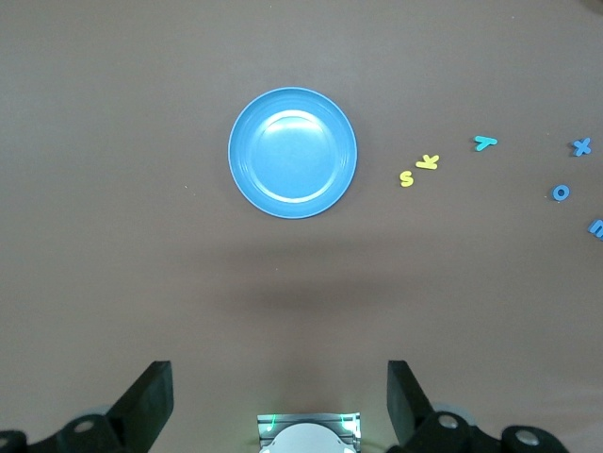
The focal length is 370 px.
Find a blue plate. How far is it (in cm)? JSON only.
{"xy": [292, 143], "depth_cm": 57.4}
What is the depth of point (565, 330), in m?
0.64
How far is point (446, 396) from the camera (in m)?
0.67
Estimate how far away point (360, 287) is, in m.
0.63
